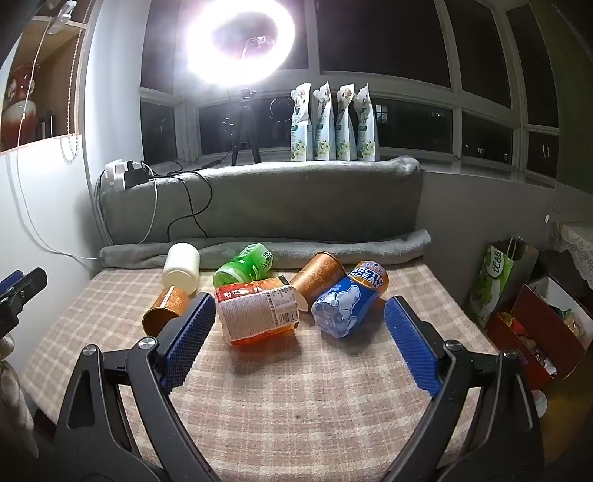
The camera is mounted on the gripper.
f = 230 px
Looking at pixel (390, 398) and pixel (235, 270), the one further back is pixel (235, 270).
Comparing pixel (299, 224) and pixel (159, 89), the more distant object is pixel (159, 89).
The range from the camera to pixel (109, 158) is 50.5 cm.
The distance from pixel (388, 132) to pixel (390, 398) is 123.8 cm.
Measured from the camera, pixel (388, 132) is 109.5 cm away.
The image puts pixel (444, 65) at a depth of 87.2 cm.
